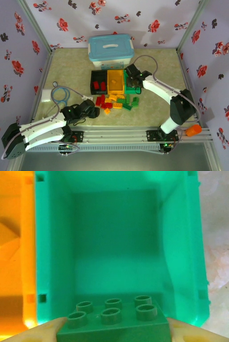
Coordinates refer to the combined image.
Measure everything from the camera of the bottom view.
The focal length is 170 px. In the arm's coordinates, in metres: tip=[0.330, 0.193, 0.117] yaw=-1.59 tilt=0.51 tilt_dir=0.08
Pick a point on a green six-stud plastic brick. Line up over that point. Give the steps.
Green six-stud plastic brick: at (114, 328)
Where the gripper would land: (114, 327)
Offset right in the picture ≈ 0.002 m
Offset up in the picture ≈ 0.008 m
Picture right, in the arm's axes = (cos(yaw), sin(yaw)) = (cos(-1.59), sin(-1.59)) = (-0.019, -1.000)
Picture up, in the arm's axes = (-sin(yaw), cos(yaw)) = (1.000, -0.019)
Move = offset right × picture right + offset up × picture up = 0.002 × (-0.019, -1.000) + 0.008 × (1.000, -0.019) = (0.008, -0.002) m
Target = tip + move = (0.330, 0.193) + (0.008, -0.002) = (0.338, 0.191) m
Distance to move = √(0.008² + (-0.002)²) = 0.008 m
Lined up to begin with (within 0.02 m)? 0.008 < 0.02, so yes
